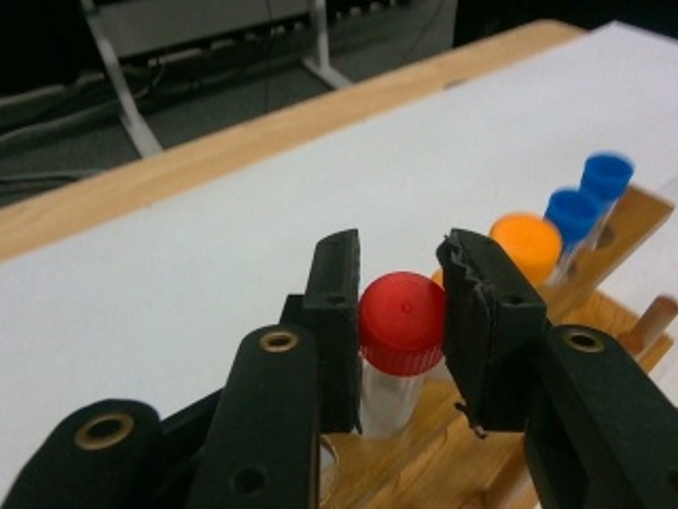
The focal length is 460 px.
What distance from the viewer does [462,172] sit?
14.31 inches

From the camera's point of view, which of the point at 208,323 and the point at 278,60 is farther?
the point at 278,60

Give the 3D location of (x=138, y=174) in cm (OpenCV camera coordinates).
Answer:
(-17.6, -7.0, 41.3)

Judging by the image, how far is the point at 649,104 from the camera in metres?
0.425

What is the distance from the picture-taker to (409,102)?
1.589ft

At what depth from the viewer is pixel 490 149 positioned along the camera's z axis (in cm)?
38.4

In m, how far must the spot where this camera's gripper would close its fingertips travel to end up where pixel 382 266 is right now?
0.184

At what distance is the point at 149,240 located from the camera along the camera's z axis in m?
0.323

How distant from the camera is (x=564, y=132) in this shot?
399mm

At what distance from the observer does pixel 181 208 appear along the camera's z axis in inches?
13.59

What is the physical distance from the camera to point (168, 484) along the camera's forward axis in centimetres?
6.3

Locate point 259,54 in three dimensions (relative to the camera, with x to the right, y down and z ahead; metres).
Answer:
(-0.343, -0.872, 2.017)

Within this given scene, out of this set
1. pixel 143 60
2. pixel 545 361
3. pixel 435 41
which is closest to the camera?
pixel 545 361

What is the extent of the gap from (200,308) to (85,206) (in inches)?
6.95

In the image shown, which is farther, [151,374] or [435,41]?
[435,41]

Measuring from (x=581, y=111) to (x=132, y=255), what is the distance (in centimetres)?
40.6

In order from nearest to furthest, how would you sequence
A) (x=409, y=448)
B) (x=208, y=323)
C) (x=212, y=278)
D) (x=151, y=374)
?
(x=409, y=448)
(x=151, y=374)
(x=208, y=323)
(x=212, y=278)

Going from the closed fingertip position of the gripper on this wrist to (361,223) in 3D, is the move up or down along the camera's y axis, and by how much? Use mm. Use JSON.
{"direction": "up", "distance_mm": 29}

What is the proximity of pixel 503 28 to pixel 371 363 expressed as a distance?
160.8 centimetres

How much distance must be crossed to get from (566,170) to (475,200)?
8.7cm

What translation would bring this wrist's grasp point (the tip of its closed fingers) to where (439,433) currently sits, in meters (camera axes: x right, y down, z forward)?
(0.016, 0.047, 0.026)

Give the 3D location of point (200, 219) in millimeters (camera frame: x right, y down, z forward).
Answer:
(-99, -25, 337)

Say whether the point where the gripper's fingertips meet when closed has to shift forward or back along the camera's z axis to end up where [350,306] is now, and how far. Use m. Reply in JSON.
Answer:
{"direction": "back", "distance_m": 0.036}

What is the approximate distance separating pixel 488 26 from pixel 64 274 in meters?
1.503

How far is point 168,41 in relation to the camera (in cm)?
155.6

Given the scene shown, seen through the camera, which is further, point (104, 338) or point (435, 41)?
point (435, 41)

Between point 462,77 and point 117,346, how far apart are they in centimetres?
45.0
